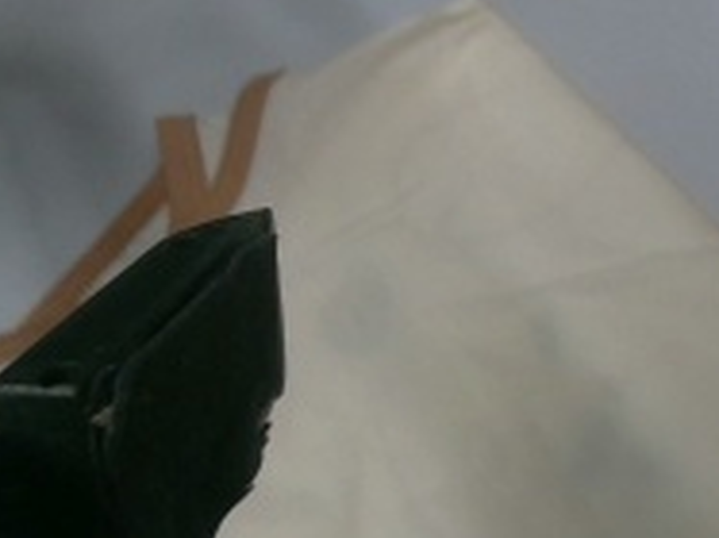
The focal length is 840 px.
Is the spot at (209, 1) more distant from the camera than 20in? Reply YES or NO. NO
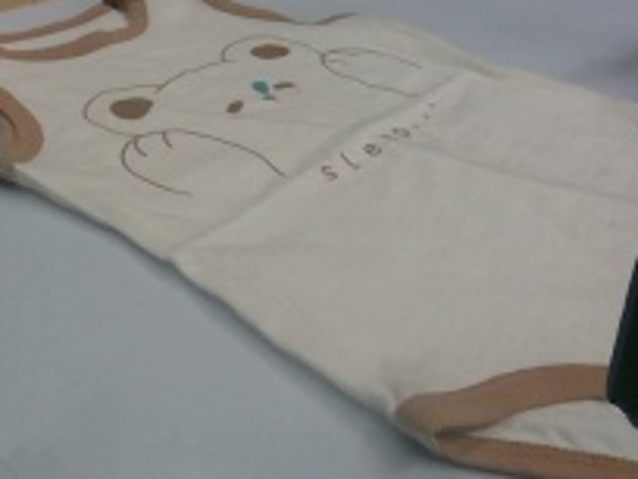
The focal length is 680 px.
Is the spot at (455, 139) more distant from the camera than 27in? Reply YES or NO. NO
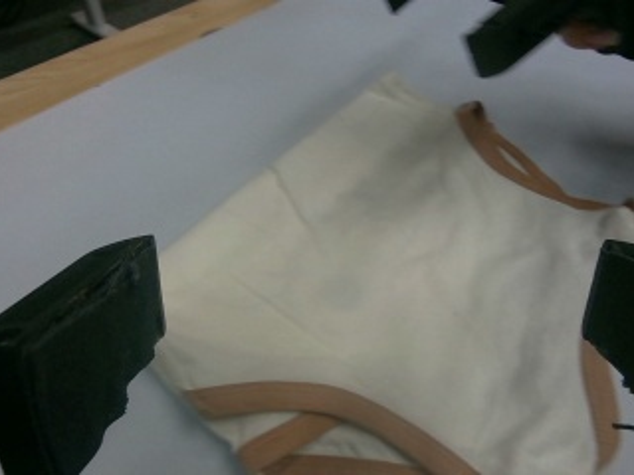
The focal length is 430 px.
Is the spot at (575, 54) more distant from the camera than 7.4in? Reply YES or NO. YES
